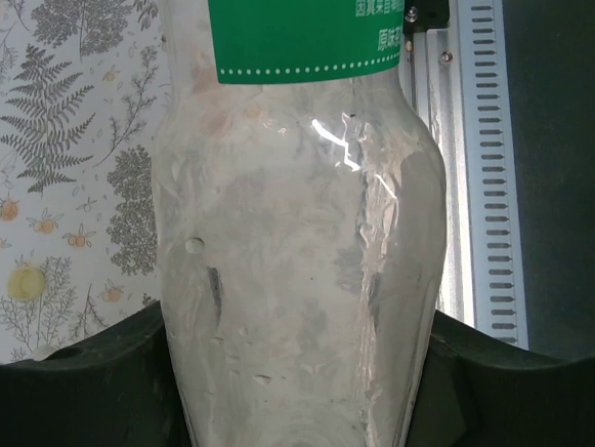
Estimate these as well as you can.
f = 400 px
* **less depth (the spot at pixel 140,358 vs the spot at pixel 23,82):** the spot at pixel 140,358
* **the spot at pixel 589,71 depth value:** 0.356 meters
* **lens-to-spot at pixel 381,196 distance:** 0.061 meters
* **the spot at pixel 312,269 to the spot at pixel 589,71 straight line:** 0.414 meters
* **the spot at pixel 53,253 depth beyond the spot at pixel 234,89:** 0.306 meters
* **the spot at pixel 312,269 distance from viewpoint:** 0.063 meters
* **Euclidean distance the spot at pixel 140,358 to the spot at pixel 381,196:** 0.051 meters
